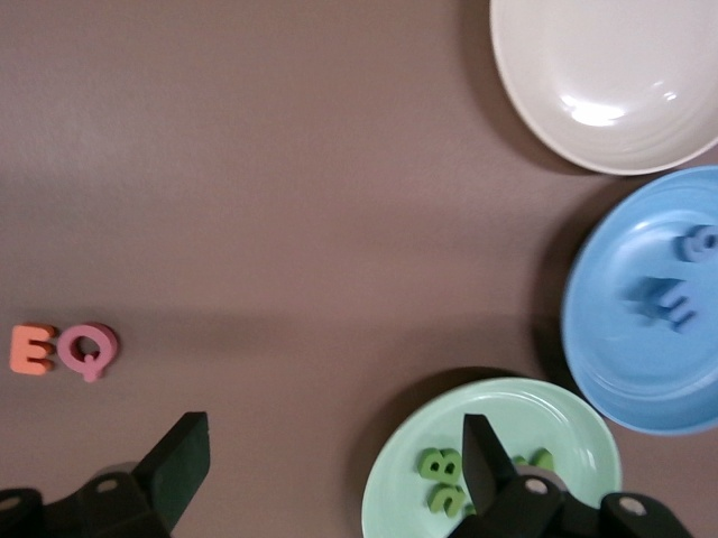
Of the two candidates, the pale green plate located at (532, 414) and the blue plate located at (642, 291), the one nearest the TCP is the pale green plate.
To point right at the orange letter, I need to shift 20.0 centimeters left and 0.5 centimeters up.
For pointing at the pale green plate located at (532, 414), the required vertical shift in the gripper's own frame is down.
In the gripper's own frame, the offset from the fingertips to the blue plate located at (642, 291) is 22.1 centimeters right, 3.4 centimeters up and 16.5 centimeters forward.
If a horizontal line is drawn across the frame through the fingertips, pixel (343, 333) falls above it.
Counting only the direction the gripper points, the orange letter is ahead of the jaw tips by 11.0 centimeters.
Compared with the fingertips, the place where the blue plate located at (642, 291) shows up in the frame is higher.
